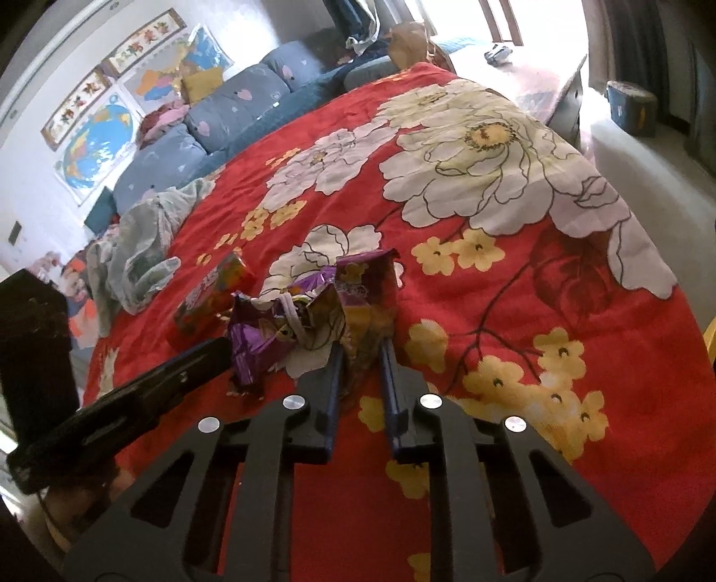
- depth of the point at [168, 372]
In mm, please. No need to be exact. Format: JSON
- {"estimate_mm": 111}
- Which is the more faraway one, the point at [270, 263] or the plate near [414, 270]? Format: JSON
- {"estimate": null}
